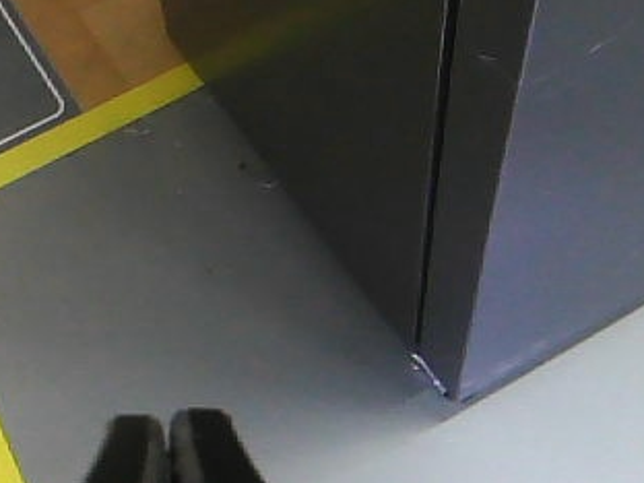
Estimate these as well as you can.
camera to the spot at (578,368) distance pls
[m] 1.21 meters
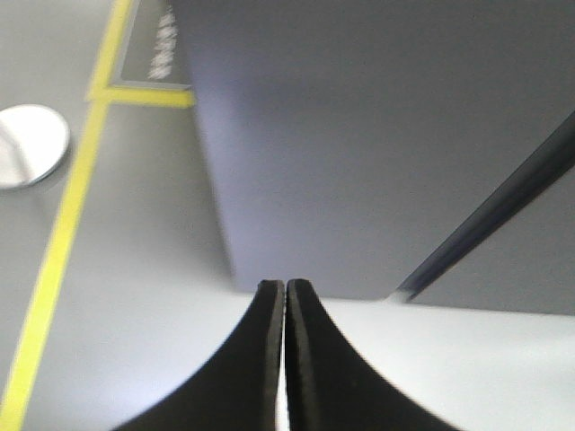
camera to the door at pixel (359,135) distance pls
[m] 0.49 meters
